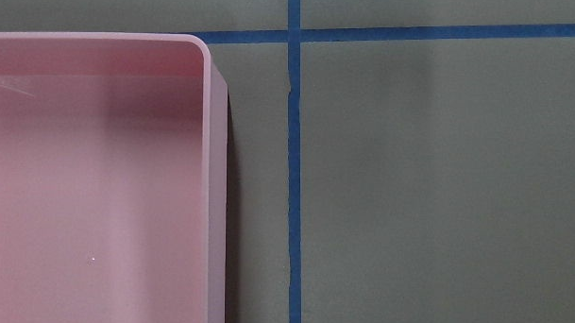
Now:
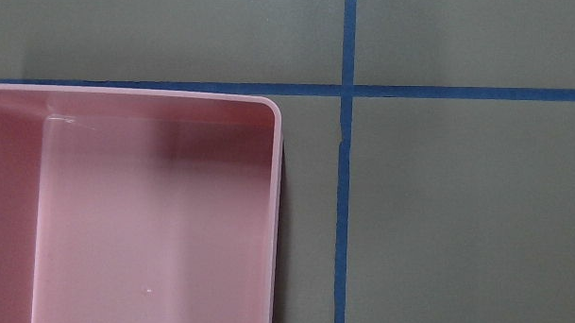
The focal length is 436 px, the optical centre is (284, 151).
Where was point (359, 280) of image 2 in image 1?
[314, 236]
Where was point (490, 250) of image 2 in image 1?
[449, 199]
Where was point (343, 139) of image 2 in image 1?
[291, 88]
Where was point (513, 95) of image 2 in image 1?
[469, 34]
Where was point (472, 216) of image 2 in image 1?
[429, 164]
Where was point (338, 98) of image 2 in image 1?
[285, 45]
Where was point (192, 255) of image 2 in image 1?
[136, 220]
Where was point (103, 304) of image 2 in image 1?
[45, 276]
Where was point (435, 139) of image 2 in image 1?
[389, 84]
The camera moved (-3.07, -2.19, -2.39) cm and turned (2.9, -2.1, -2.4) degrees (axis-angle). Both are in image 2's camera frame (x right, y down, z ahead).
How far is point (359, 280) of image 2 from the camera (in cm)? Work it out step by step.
In image 1: (314, 236)
Lens distortion: small
Corrected for the turn = (314, 236) rotated by (-2.9, 2.1, 2.4) degrees = (326, 261)
Shift in x = 326 - 359 = -33 px
Pixels from centre = 326 - 284 = 42 px
Depth = (focal length × move right - pixels from centre × move ahead) / shift = (436 × (-3.07) - 42 × (-2.39)) / (-33) = (-1338.52 - (-100.38)) / (-33) = -1238.14 / (-33) = 37.5 cm
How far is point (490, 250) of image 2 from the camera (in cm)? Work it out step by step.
In image 1: (449, 199)
Lens distortion: small
Corrected for the turn = (449, 199) rotated by (-2.9, 2.1, 2.4) degrees = (466, 230)
Shift in x = 466 - 490 = -24 px
Pixels from centre = 466 - 284 = 182 px
Depth = (focal length × move right - pixels from centre × move ahead) / shift = (436 × (-3.07) - 182 × (-2.39)) / (-24) = (-1338.52 - (-434.98)) / (-24) = -903.54 / (-24) = 37.6 cm
